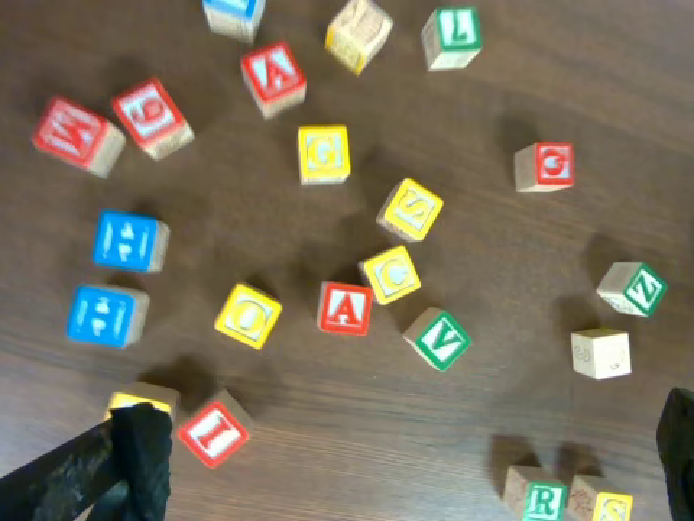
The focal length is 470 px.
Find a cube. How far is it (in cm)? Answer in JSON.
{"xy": [112, 308], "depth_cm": 26.7}
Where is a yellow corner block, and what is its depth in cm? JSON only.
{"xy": [249, 313], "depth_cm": 28.5}
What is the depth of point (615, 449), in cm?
37.7
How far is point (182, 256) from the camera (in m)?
0.30
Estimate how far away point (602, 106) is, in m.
0.38
